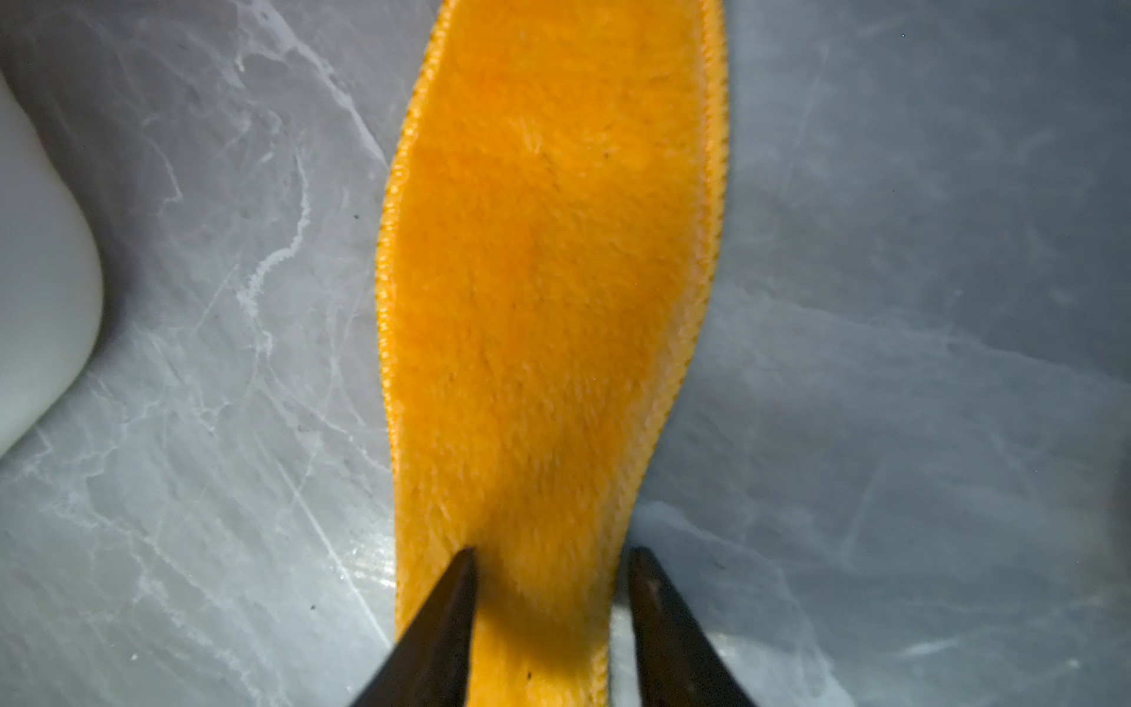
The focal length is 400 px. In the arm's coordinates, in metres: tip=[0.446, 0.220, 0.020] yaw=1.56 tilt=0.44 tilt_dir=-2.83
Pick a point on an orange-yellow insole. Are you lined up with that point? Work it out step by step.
Orange-yellow insole: at (548, 248)
Where the gripper would land: (555, 571)
Gap right in the image ≈ -0.003 m
Gap up in the image ≈ 0.072 m
Image right, in the arm's axes = (cos(yaw), sin(yaw)) = (cos(1.56), sin(1.56)) = (0.011, 1.000)
Image up, in the arm's axes = (-sin(yaw), cos(yaw)) = (-1.000, 0.011)
Move = gap right · image right + gap up · image up = -0.003 · (0.011, 1.000) + 0.072 · (-1.000, 0.011) = (-0.072, -0.002) m
Goal = tip + move = (0.446, 0.220) + (-0.072, -0.002) = (0.374, 0.218) m
Length of the move = √((-0.072)² + (-0.002)²) = 0.072 m
Lined up (within 0.02 m)? 0.072 ≥ 0.02, so no
